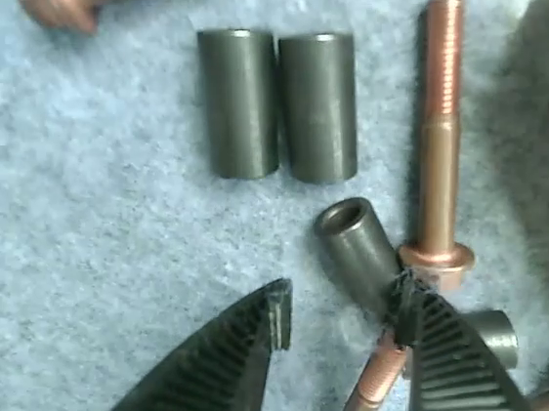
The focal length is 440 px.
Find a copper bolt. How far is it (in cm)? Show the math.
Position in the image: (435, 254)
Opposite edges: (427, 35), (438, 279)
Apparent size = sqrt((438 - 427)^2 + (279 - 35)^2) = 244 px
Physical size ≈ 6.3 cm
Distance = focal length * physical size / apparent size = 440 * 6.3 / 244 = 11.4 cm
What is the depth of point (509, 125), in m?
0.12
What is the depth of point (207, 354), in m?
0.09
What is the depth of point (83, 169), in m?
0.13
